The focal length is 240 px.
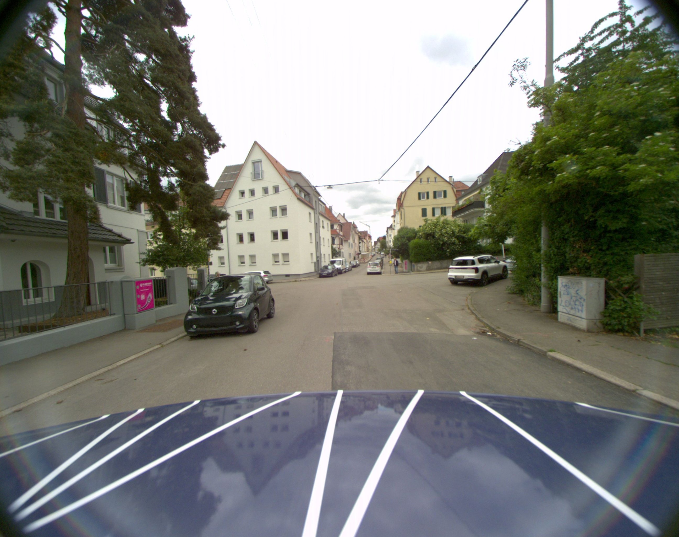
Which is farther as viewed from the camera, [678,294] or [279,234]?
[279,234]

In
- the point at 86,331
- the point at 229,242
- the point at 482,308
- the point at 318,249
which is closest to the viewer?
the point at 86,331

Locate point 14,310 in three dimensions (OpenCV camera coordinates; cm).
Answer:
(-625, 74, 456)

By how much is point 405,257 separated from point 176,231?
23.4 meters

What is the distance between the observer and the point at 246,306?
19.6 feet

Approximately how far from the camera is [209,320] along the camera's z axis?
560 centimetres

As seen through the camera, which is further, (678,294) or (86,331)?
(86,331)

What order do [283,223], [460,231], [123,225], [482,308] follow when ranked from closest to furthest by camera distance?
[482,308] < [123,225] < [460,231] < [283,223]

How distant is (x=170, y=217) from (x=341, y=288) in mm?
10950

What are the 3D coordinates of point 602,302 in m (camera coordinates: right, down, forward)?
(5.30, 0.64, 4.82)

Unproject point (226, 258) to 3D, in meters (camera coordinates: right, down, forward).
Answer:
(-14.78, -1.65, 30.83)

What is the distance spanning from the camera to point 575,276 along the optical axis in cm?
559

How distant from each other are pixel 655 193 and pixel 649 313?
2.19 meters

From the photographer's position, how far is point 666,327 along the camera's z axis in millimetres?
4554

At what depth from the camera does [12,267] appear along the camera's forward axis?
807 cm

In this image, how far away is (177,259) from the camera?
41.0 ft

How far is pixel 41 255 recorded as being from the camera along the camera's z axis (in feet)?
29.2

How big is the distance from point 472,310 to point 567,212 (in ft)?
13.6

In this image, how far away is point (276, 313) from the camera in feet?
30.7

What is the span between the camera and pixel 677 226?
465 cm

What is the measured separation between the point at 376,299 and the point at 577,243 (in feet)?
23.4

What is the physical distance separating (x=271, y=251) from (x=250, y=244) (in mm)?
3138

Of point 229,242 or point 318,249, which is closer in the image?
point 229,242
